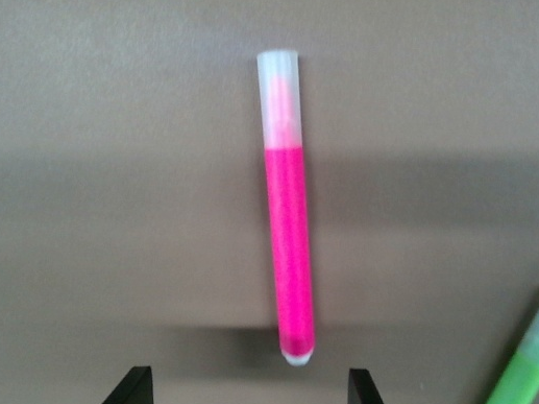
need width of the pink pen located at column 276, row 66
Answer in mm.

15 millimetres

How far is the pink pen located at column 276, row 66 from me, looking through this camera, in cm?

15.0 centimetres

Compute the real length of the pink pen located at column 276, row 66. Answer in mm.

132 millimetres

